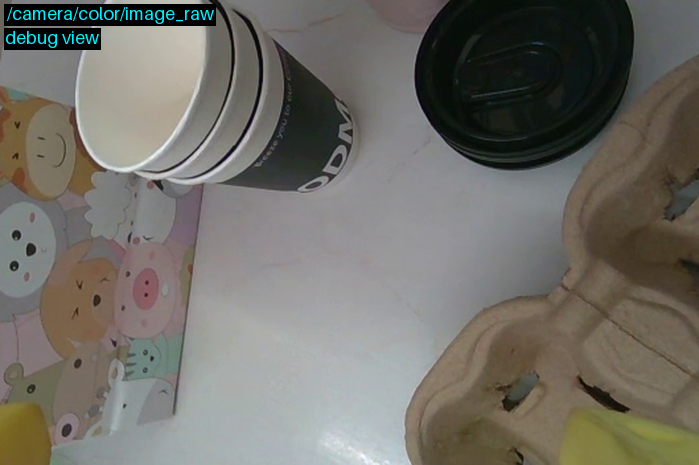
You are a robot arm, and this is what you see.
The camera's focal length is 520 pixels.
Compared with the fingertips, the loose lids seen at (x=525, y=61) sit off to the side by 4.1 inches to the right.
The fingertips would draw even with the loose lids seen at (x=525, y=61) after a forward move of 7.4 inches.
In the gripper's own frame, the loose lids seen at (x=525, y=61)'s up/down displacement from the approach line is 1.6 inches up.
